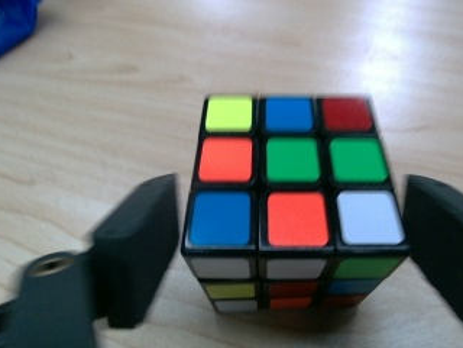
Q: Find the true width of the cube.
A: Looks like 4.8 centimetres.
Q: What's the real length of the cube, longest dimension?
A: Somewhere around 7.5 centimetres.
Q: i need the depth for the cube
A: It's about 7.3 centimetres away.
